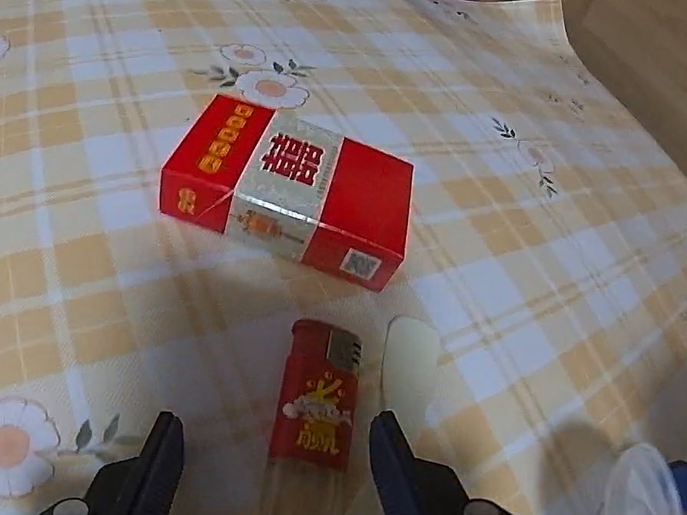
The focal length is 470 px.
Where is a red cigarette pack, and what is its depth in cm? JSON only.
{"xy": [278, 183], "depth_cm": 15.9}
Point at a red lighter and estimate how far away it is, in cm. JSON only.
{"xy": [313, 429], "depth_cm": 12.9}
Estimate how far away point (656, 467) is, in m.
0.157
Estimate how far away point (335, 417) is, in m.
0.132
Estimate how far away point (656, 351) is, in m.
0.201
